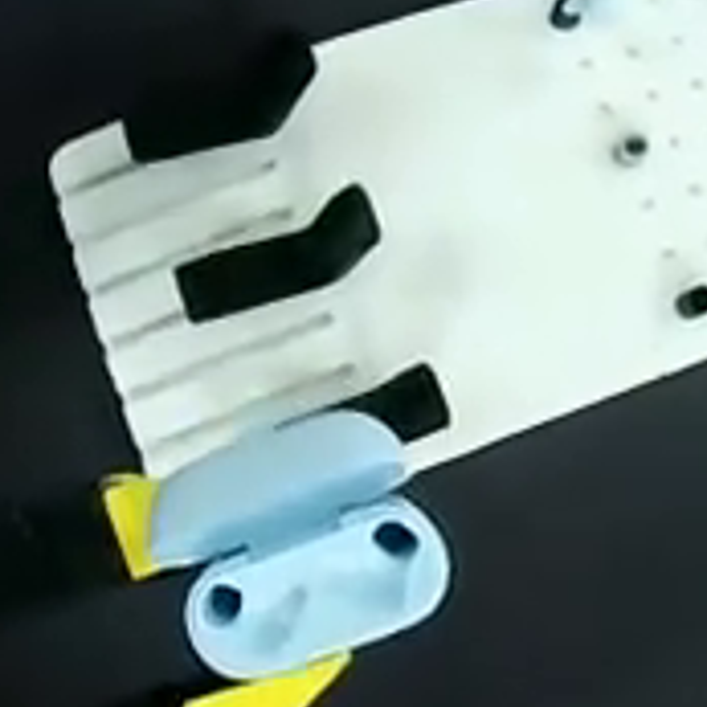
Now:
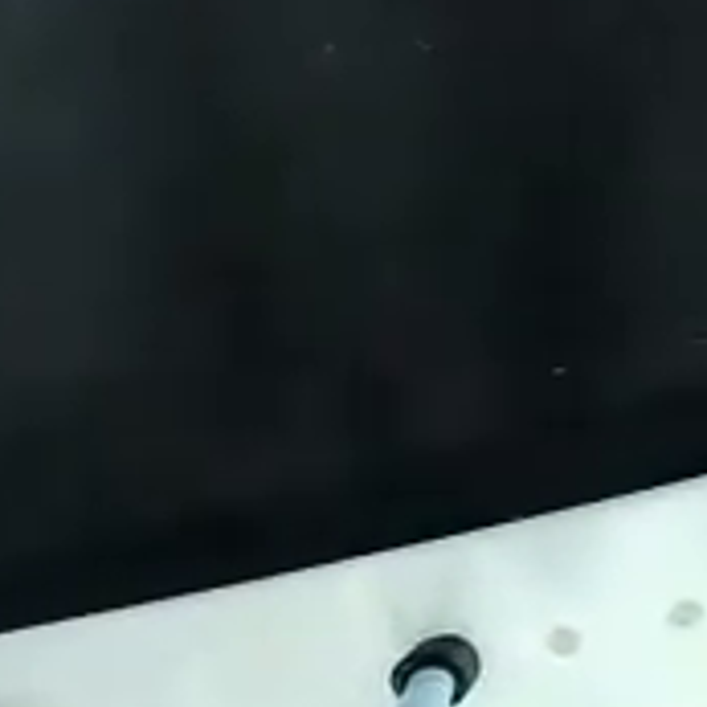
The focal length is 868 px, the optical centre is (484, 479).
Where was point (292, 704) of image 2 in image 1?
[496, 42]
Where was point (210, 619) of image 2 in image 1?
[450, 12]
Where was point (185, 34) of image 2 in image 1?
out of view
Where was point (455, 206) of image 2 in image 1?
out of view
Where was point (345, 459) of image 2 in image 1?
out of view
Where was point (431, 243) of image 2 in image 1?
out of view
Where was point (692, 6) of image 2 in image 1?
out of view
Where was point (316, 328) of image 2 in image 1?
out of view
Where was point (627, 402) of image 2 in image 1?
out of view
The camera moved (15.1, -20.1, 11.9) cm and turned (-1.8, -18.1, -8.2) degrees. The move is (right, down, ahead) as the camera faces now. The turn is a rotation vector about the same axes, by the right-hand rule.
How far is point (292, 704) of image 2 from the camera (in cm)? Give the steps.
Same point in image 1: (496, 42)
Lens distortion: too large to triangulate
Estimated depth ≈ 14.6 cm
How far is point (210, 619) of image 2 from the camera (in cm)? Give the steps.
Same point in image 1: (450, 12)
Lens distortion: too large to triangulate
Estimated depth ≈ 14.9 cm
